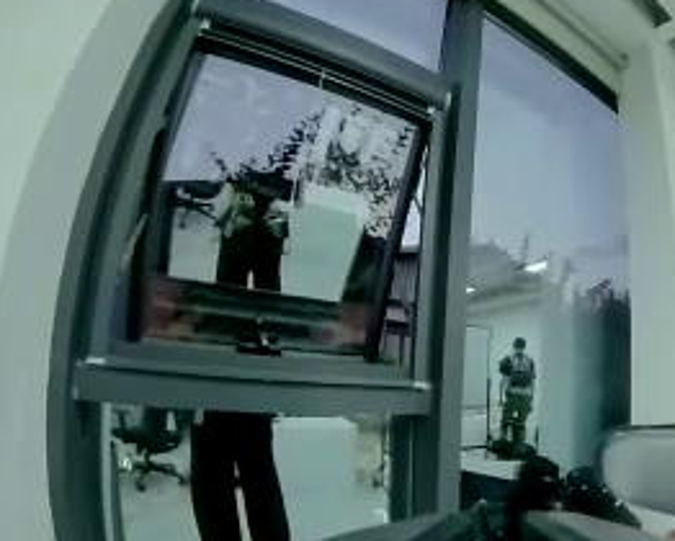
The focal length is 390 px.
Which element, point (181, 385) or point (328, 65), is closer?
point (181, 385)

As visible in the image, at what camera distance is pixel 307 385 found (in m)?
0.834

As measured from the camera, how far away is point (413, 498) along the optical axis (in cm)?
90.0

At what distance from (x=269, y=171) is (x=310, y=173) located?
0.312ft

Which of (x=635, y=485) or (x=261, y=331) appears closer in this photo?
(x=635, y=485)

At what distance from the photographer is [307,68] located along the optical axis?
0.979 meters

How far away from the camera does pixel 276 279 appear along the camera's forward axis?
0.907 metres

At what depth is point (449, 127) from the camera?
105.1 cm

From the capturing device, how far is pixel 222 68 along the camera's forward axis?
94.7cm

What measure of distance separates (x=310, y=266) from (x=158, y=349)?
1.178 feet

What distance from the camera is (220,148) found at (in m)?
0.916

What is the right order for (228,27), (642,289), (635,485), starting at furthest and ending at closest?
(642,289) → (228,27) → (635,485)

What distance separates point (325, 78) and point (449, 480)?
103.9 centimetres

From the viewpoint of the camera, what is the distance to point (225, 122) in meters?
0.928

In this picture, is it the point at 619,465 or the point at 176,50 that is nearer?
the point at 619,465

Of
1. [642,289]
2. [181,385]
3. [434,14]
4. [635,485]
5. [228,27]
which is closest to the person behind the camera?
[635,485]

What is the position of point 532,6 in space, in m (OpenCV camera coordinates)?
(0.640, -1.037, 1.221)

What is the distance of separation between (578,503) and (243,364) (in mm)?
1043

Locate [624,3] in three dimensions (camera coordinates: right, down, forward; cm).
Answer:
(104.8, -116.9, 115.5)

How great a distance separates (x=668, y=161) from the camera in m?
1.091

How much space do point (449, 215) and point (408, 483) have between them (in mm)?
714

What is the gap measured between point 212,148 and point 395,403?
0.708m

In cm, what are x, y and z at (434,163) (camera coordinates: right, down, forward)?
(24.4, -29.2, 101.9)
